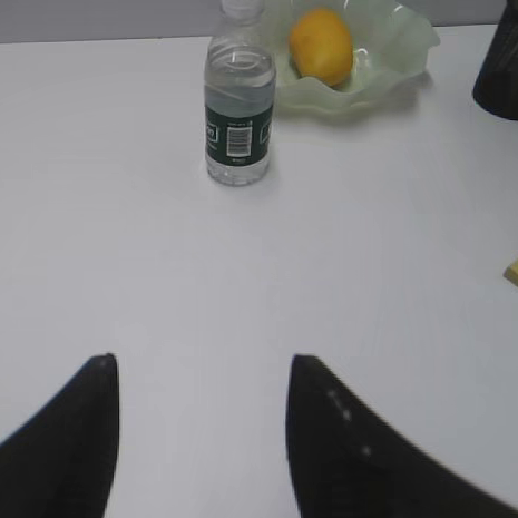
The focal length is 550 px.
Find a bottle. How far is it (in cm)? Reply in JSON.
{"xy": [240, 69], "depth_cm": 43.0}
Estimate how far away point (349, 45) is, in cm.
58.8
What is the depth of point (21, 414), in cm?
36.3
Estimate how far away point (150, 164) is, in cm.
53.0
